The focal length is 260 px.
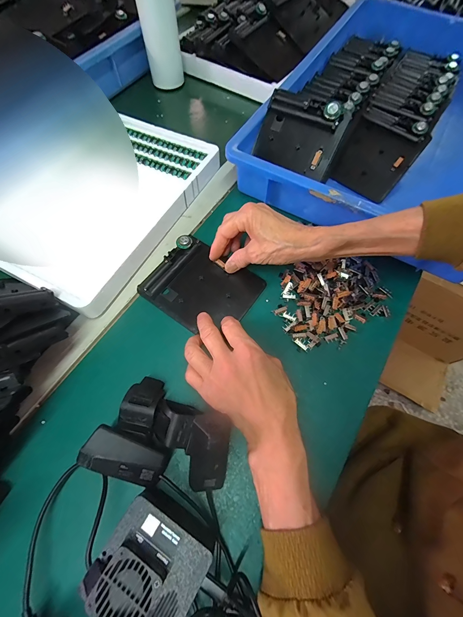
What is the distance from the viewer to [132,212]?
0.383 meters

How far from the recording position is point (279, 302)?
332 millimetres

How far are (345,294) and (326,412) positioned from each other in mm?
141

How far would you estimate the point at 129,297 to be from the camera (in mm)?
335

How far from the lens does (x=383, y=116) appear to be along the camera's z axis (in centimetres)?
41.4

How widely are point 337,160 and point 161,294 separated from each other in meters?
0.353

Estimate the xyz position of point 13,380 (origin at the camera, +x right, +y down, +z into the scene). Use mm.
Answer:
(-187, 62, 226)

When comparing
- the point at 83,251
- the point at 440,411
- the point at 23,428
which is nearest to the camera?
the point at 23,428

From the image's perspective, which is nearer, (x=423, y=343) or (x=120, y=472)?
(x=120, y=472)

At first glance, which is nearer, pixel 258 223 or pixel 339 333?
pixel 258 223

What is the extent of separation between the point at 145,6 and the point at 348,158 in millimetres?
431

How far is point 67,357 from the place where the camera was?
0.999ft

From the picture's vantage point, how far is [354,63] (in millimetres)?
490

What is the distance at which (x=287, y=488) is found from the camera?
0.216 meters

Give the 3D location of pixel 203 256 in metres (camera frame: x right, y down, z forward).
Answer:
(-0.037, -0.070, 0.351)

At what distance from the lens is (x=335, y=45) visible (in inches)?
19.56

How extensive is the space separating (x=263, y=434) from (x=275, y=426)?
0.014m

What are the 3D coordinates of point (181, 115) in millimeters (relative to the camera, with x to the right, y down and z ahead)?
(-113, -439, 599)

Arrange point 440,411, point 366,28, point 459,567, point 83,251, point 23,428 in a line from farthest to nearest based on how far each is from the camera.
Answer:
1. point 440,411
2. point 366,28
3. point 83,251
4. point 23,428
5. point 459,567

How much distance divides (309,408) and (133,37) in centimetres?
68.3

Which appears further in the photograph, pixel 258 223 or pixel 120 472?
pixel 258 223

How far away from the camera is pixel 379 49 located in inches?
20.45

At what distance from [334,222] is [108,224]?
314 millimetres
